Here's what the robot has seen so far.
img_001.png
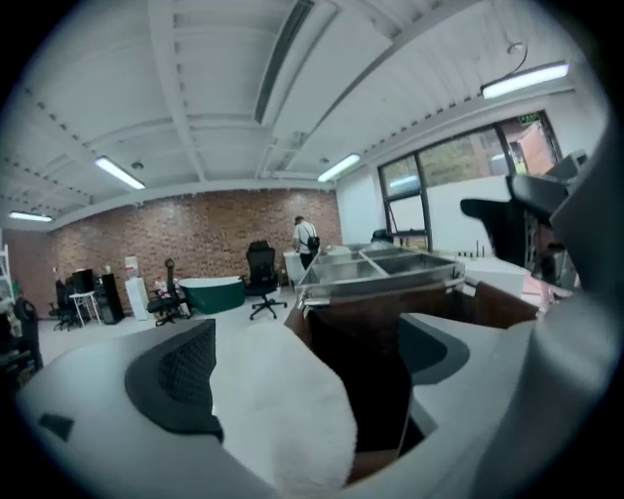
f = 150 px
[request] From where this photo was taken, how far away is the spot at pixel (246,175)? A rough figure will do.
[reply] 3.1 meters
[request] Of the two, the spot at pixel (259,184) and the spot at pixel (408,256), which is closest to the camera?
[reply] the spot at pixel (408,256)
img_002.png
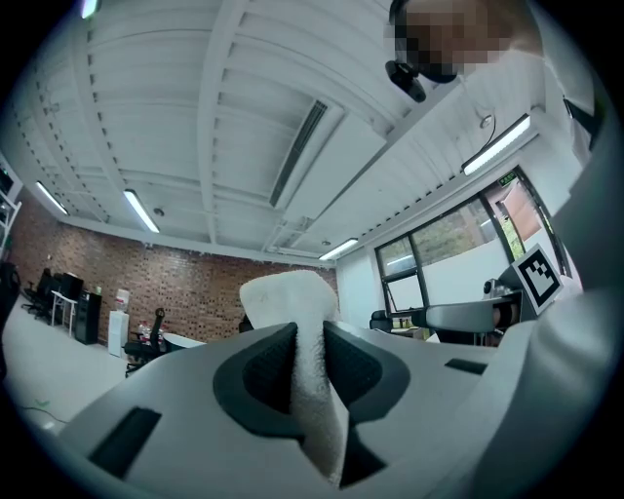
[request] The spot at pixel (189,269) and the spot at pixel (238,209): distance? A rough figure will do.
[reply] 1.9 meters
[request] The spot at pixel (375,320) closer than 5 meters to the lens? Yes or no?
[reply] yes
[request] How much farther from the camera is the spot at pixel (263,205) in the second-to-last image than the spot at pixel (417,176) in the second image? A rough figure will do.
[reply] 1.5 meters
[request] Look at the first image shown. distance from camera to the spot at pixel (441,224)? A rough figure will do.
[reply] 2.3 meters
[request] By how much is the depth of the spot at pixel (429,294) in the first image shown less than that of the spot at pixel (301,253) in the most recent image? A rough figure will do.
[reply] 3.7 meters
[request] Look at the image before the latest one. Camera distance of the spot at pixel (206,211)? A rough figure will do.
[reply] 2.8 meters
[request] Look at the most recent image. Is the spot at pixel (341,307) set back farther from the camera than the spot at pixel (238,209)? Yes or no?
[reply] yes
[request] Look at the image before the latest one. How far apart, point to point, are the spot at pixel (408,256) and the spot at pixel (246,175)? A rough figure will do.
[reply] 3.6 meters
